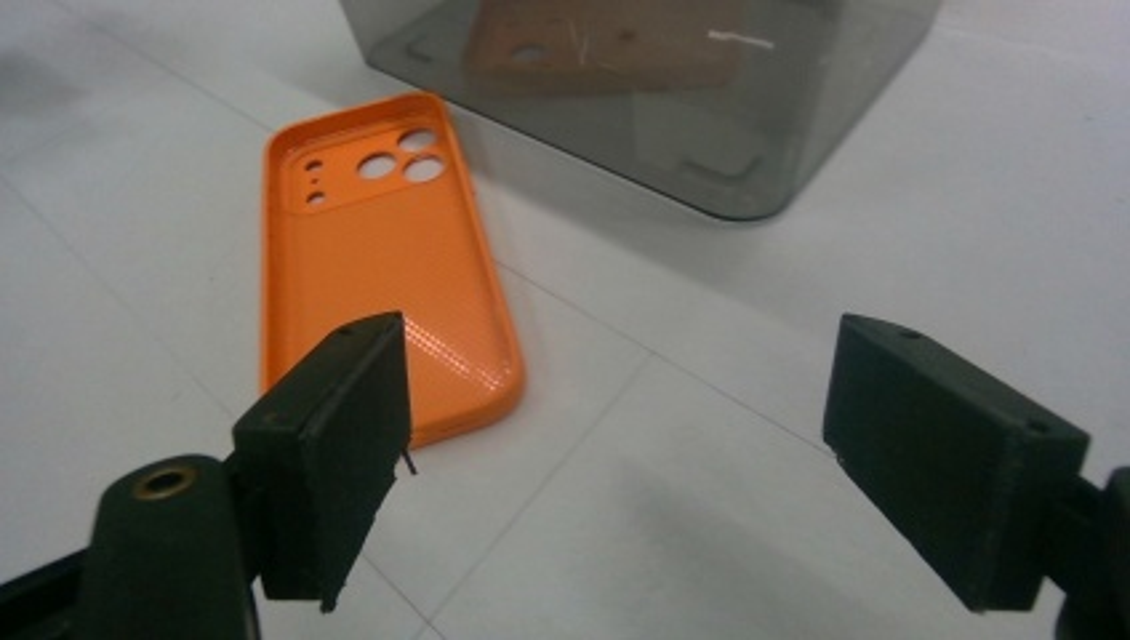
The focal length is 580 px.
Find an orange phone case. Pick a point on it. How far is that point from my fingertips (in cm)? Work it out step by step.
Where the fingertips would meet: pixel (609, 353), depth: about 11.2 cm
Orange phone case: pixel (374, 241), depth: about 21.1 cm
Forward = object depth - fingertip depth = 21.1 - 11.2 = 9.9 cm
Right of the fingertips: about -7.8 cm
Down from the fingertips: about -3.5 cm
Straight-line distance = sqrt(forward^2 + right^2 + down^2) = sqrt(9.9^2 + (-7.8)^2 + (-3.5)^2) = 13.1 cm
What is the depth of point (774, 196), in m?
0.201
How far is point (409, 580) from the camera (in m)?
0.145
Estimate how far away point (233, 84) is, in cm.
29.2
